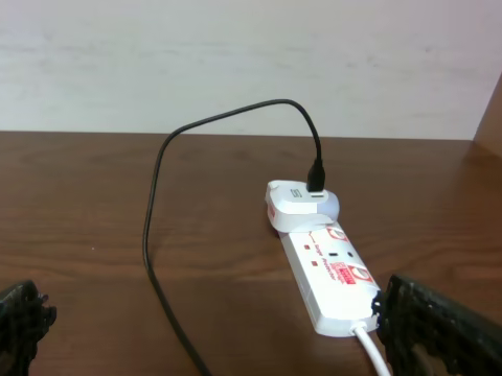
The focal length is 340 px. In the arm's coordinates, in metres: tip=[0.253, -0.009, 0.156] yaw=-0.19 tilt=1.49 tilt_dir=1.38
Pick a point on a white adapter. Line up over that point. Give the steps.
White adapter: pixel (301, 204)
Spot straight below the gripper: below the image
Gap right in the image ~ 0.096 m
Gap up in the image ~ 0.223 m
Image right, in the arm's axes = (cos(yaw), sin(yaw)) = (cos(-0.19), sin(-0.19)) = (0.982, -0.189)
Image up, in the arm's axes = (-sin(yaw), cos(yaw)) = (0.189, 0.982)
Move = gap right * image right + gap up * image up = 0.096 * (0.982, -0.189) + 0.223 * (0.189, 0.982) = (0.136, 0.201) m
Goal = tip + move = (0.253, -0.009) + (0.136, 0.201) = (0.389, 0.192) m
Distance to move = sqrt(0.136**2 + 0.201**2) = 0.243 m
Lined up before moving (within 0.02 m)? 0.243 >= 0.02, so no
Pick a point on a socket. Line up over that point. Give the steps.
Socket: pixel (328, 274)
Spot straight below the gripper: below the image
Gap right in the image ~ 0.110 m
Gap up in the image ~ 0.160 m
Image right, in the arm's axes = (cos(yaw), sin(yaw)) = (cos(-0.19), sin(-0.19)) = (0.982, -0.189)
Image up, in the arm's axes = (-sin(yaw), cos(yaw)) = (0.189, 0.982)
Move = gap right * image right + gap up * image up = 0.110 * (0.982, -0.189) + 0.160 * (0.189, 0.982) = (0.138, 0.136) m
Goal = tip + move = (0.253, -0.009) + (0.138, 0.136) = (0.391, 0.127) m
Distance to move = sqrt(0.138**2 + 0.136**2) = 0.194 m
Lined up before moving (within 0.02 m)? 0.194 >= 0.02, so no
